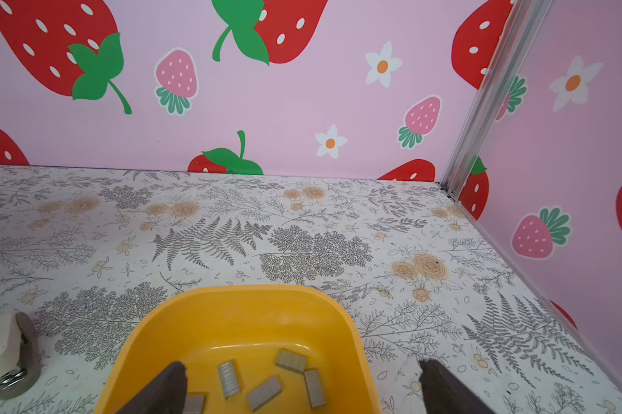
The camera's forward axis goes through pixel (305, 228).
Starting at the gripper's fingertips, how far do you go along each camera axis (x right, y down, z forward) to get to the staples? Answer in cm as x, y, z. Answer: (-3.1, 7.7, 12.1)
